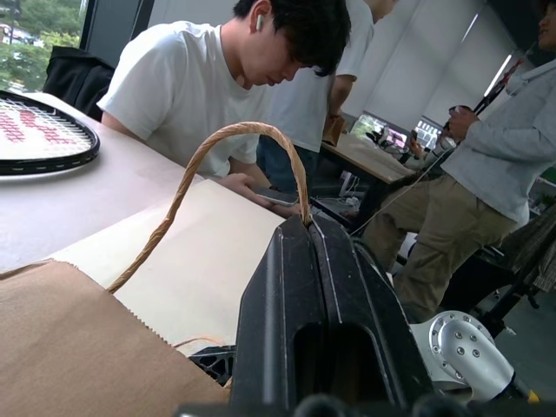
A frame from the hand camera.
the spot at pixel (6,213) depth from viewpoint (inches) = 14.2
the spot at pixel (175,29) depth from viewpoint (inches) = 27.8
the spot at pixel (160,70) depth from viewpoint (inches) = 26.8
the spot at pixel (519,149) depth from viewpoint (inches) = 39.6
the spot at pixel (466,361) depth from viewpoint (inches) = 10.6
the spot at pixel (12,172) depth from viewpoint (inches) = 15.7
